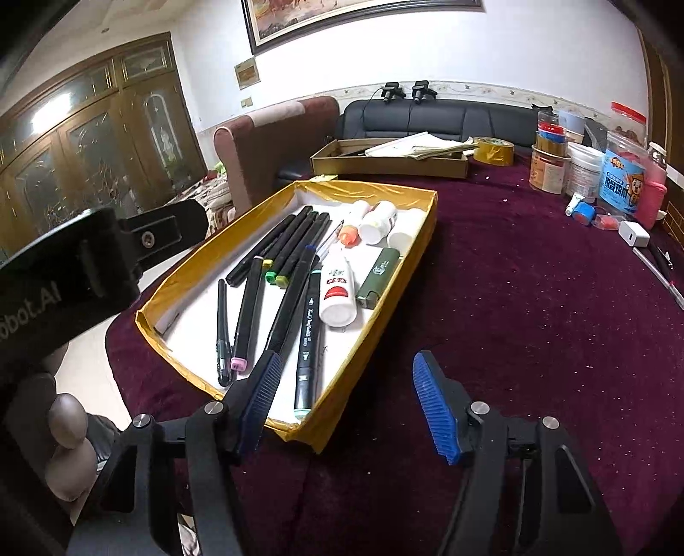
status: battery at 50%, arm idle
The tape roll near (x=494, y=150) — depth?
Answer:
about 463 mm
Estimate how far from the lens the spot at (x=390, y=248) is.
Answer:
about 270 mm
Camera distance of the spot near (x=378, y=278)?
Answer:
about 240 mm
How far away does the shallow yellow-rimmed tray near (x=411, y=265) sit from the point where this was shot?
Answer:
about 228 mm
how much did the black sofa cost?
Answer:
can't tell that from a photo
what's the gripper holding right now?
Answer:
nothing, its jaws are open
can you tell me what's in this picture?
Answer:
an open gripper is over a table with a dark purple cloth, with a yellow-edged tray of markers and small bottles, plus jars and another box further back in a living room.
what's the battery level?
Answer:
50%
